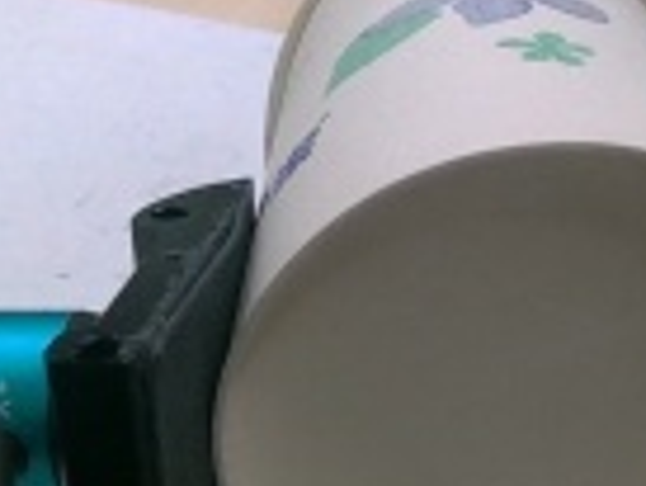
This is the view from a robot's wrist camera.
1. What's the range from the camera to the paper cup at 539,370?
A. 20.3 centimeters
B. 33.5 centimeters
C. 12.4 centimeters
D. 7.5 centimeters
D
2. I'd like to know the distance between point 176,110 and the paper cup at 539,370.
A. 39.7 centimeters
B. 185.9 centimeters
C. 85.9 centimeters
A
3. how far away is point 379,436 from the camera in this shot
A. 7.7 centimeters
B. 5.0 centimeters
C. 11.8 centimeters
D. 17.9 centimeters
A
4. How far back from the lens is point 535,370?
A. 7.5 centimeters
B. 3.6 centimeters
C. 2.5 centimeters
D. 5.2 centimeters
A
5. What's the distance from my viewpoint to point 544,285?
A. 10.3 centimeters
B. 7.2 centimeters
B
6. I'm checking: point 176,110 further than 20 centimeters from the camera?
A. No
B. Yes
B
